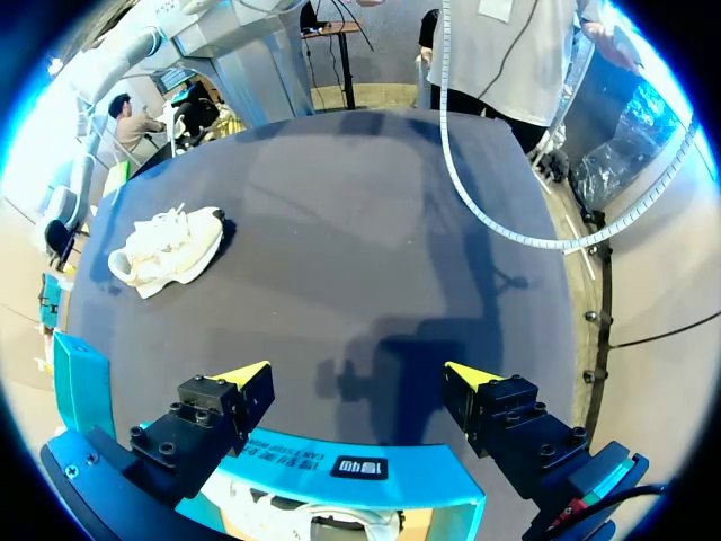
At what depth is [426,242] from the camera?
0.338m

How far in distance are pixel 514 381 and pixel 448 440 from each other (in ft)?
0.815

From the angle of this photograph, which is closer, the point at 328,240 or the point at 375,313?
the point at 375,313

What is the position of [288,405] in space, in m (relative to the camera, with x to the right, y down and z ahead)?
(-0.095, 0.176, 0.281)

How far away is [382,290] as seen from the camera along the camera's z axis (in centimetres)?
32.2

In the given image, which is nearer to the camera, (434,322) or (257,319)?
(434,322)

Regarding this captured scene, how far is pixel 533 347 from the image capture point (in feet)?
0.880

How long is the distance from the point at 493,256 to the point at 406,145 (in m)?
0.265

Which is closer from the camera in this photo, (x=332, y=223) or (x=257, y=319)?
(x=257, y=319)

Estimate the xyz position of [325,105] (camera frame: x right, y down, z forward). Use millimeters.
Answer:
(-286, -1444, 1631)

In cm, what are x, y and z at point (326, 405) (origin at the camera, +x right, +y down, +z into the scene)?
(-4.3, 16.9, 27.8)

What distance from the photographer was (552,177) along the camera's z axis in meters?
1.226

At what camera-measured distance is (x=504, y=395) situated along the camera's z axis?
0.219 feet

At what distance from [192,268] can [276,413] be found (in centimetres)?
26.3

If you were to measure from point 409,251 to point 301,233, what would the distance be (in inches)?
6.63

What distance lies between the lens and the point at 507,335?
0.281 m

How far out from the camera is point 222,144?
0.488m

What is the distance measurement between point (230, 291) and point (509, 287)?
0.433m

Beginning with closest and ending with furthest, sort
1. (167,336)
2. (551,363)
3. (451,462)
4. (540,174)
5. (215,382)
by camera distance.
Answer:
(215,382)
(451,462)
(551,363)
(167,336)
(540,174)

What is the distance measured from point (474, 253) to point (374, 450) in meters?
0.306

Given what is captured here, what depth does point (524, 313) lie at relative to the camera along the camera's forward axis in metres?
0.287

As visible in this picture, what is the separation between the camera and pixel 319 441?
257 mm

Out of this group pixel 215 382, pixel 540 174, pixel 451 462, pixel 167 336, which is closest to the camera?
pixel 215 382
